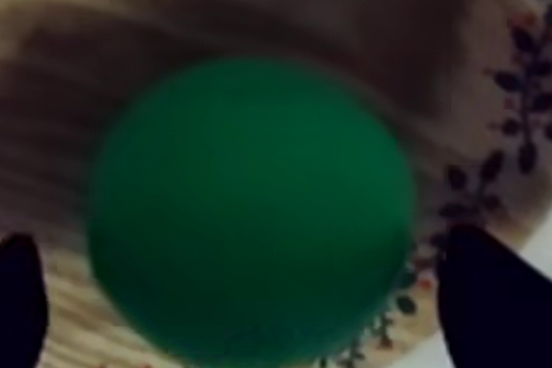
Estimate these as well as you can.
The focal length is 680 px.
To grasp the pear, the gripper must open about 5.9 cm.
